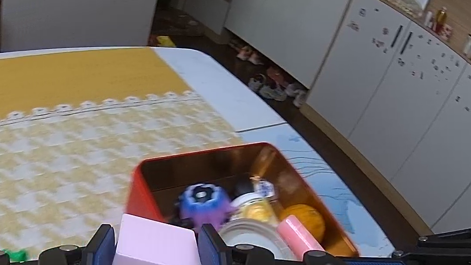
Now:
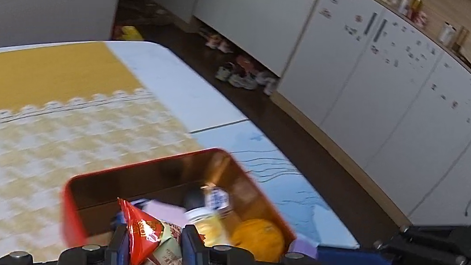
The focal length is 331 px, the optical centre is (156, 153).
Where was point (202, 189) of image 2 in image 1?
[251, 179]
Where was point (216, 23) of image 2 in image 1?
[247, 35]
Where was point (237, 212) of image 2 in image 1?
[281, 201]
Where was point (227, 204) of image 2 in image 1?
[273, 194]
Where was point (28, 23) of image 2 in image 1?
[68, 29]
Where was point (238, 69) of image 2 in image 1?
[269, 81]
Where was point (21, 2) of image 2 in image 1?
[62, 9]
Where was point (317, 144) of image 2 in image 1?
[345, 155]
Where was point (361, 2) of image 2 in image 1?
[387, 15]
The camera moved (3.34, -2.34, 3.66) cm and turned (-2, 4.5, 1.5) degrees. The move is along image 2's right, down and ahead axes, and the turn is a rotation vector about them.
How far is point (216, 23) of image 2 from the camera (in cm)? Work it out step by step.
Same point in image 1: (247, 35)
Lens distortion: too large to triangulate
Depth ≈ 239.4 cm
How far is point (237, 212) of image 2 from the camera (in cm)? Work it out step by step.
Same point in image 1: (281, 201)
Lens distortion: too large to triangulate
Depth ≈ 35.3 cm
